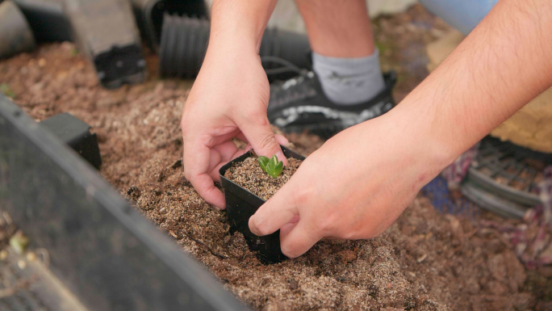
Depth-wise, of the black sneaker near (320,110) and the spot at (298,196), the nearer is the spot at (298,196).
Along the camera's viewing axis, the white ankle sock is 33.3 inches out.
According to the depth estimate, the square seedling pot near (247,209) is 22.8 inches from the camera.
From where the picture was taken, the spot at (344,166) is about 20.6 inches away.
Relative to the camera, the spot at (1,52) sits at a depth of 38.2 inches.
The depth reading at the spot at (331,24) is 32.4 inches.
